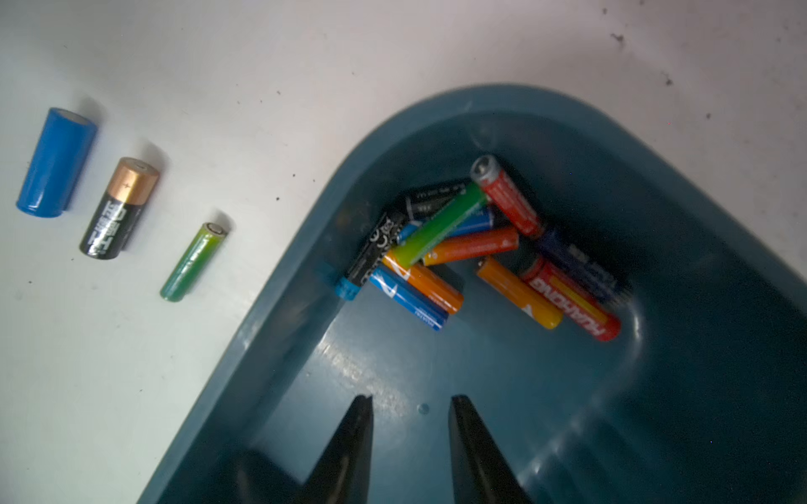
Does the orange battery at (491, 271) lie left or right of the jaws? right
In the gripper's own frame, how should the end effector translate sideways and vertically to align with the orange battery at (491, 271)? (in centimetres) 3.8 cm right, then 2.3 cm up
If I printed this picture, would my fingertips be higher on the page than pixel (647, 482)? yes
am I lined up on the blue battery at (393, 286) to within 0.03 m yes
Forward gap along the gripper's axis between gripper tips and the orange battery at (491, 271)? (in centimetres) 4.8 cm
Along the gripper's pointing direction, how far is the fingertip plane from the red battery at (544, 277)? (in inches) 1.7 in
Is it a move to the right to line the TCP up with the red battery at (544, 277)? yes
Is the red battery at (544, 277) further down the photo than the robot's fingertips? no
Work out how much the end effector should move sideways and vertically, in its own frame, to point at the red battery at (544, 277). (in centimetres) 6.0 cm right, then 2.3 cm up
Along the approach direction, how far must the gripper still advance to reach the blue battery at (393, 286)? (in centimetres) 4.7 cm
